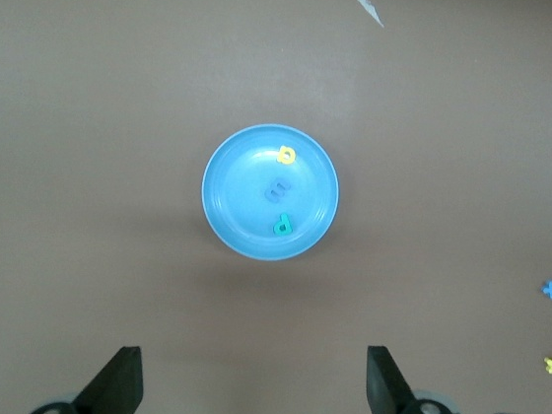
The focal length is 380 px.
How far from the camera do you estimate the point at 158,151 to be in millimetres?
565

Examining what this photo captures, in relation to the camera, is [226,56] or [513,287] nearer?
[226,56]

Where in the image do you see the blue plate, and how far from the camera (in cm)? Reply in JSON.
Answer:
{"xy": [239, 191], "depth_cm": 57.0}

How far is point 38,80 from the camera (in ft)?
1.795

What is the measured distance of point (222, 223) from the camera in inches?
22.35

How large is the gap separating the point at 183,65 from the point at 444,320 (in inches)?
22.20

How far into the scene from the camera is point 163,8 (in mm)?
533

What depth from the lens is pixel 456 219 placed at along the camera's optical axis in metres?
0.586

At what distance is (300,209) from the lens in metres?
0.574

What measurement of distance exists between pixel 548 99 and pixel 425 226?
258mm

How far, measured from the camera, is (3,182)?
0.570 m

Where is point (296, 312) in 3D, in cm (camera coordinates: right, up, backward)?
(3.2, -16.9, -60.8)

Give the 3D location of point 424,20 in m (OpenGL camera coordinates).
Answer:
(0.211, 0.266, -0.539)

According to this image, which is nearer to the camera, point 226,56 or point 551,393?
point 226,56

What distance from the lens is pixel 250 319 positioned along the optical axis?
60.9 cm

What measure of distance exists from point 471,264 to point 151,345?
1.735ft

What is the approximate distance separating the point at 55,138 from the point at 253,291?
37.3cm
